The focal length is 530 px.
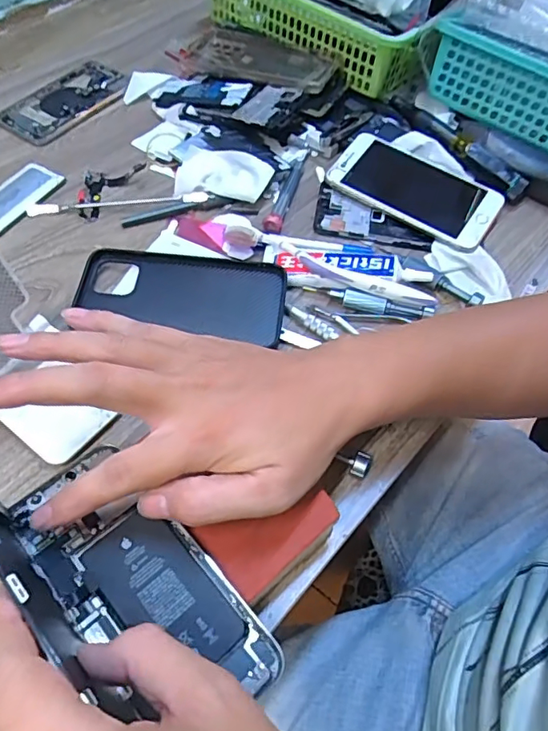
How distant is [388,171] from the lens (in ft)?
1.669

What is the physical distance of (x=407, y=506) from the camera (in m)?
0.553

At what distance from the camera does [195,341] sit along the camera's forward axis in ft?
0.990

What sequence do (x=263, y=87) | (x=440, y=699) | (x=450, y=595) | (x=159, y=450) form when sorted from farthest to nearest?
(x=263, y=87) → (x=450, y=595) → (x=440, y=699) → (x=159, y=450)

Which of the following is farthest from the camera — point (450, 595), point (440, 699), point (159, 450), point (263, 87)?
point (263, 87)

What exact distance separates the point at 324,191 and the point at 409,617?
15.39 inches

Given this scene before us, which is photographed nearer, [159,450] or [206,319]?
[159,450]

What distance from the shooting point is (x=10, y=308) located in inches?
13.69

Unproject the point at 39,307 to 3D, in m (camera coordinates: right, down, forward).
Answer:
(-0.187, -0.046, 0.425)

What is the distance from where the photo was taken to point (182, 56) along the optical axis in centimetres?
60.5

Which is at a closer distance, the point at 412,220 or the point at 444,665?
the point at 444,665

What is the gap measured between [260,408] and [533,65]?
443mm

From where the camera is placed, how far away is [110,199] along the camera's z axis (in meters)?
0.499

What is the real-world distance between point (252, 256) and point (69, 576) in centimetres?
29.2

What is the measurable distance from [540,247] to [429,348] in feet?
0.786

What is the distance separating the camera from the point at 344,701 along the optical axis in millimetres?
423

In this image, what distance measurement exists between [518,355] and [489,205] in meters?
0.190

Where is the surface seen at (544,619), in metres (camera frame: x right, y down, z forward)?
(0.170, 0.159, 0.334)

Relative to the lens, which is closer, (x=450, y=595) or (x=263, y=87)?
(x=450, y=595)

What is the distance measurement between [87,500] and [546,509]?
0.429 meters

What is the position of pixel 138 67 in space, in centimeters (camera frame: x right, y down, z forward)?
(-15.0, -32.8, 58.7)

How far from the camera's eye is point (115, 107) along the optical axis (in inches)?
22.72

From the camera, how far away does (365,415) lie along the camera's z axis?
0.992ft
